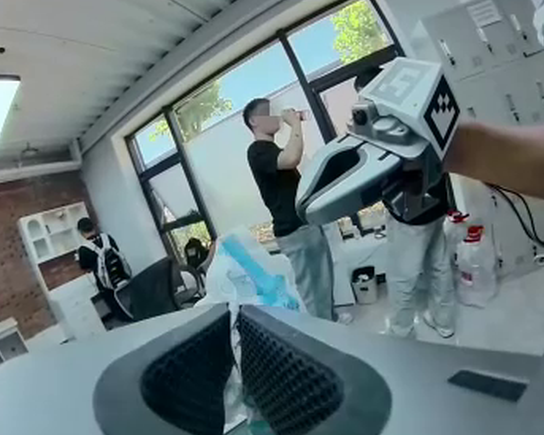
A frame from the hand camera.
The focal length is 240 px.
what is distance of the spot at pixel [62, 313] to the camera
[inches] 85.5 in.
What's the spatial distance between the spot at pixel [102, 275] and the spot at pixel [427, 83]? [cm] 334.3 cm.
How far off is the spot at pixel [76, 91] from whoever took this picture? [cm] 175.6 cm.
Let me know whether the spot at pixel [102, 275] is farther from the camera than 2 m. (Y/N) Y.
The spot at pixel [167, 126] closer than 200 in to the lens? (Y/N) Y.
